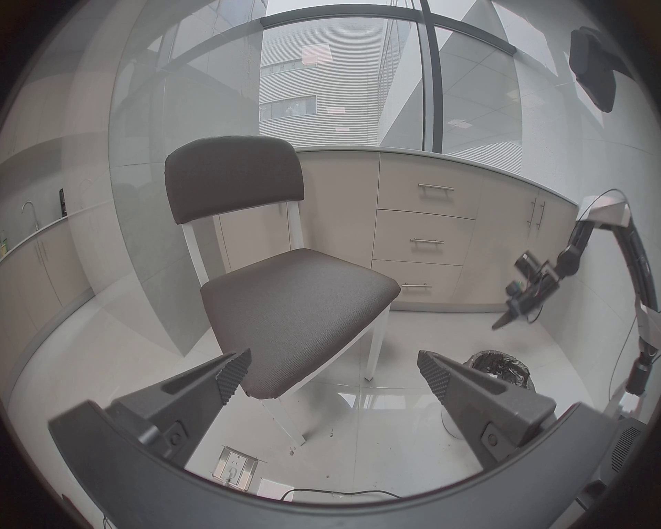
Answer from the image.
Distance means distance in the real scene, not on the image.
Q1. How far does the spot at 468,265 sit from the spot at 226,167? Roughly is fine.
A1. 101 cm

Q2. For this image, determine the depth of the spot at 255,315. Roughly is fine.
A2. 30 cm

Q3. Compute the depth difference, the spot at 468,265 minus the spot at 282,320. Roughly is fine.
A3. 44 cm

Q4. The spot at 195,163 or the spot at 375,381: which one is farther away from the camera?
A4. The spot at 375,381

